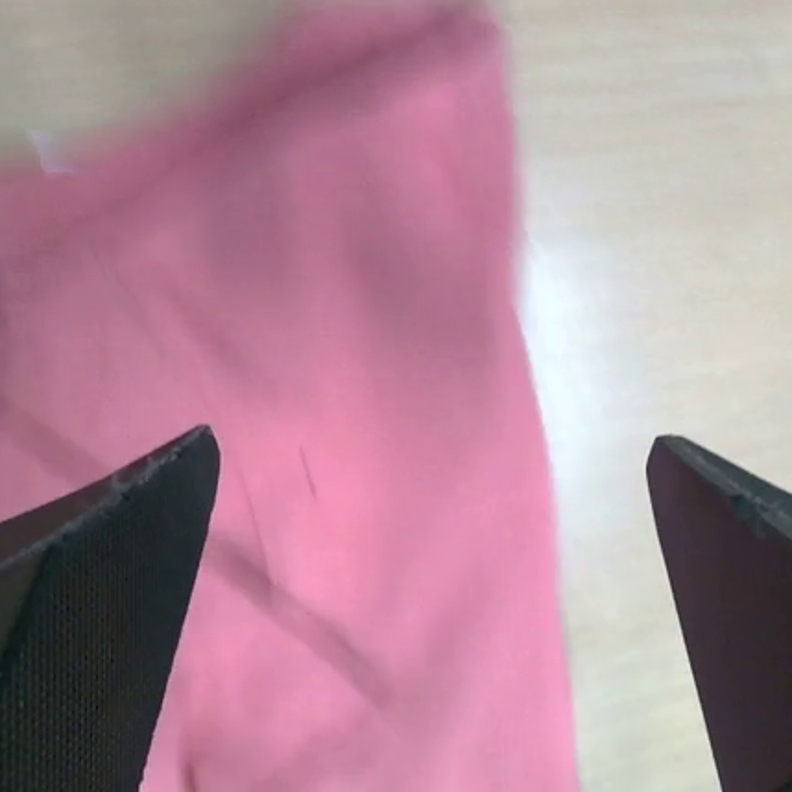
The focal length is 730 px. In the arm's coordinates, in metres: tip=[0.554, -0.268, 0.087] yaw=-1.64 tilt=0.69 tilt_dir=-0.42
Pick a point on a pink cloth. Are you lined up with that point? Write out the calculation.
Pink cloth: pixel (279, 266)
Where the gripper would land, going straight down: (379, 362)
Error right in the picture ≈ -0.027 m
Error up in the picture ≈ 0.029 m
Picture right, in the arm's axes = (cos(yaw), sin(yaw)) = (cos(-1.64), sin(-1.64)) = (-0.069, -0.998)
Picture up, in the arm's axes = (-sin(yaw), cos(yaw)) = (0.998, -0.069)
Move = error right × picture right + error up × picture up = -0.027 × (-0.069, -0.998) + 0.029 × (0.998, -0.069) = (0.031, 0.025) m
Target = tip + move = (0.554, -0.268) + (0.031, 0.025) = (0.585, -0.243) m
Distance to move = √(0.031² + 0.025²) = 0.040 m
Lined up (within 0.02 m)? 0.040 ≥ 0.02, so no
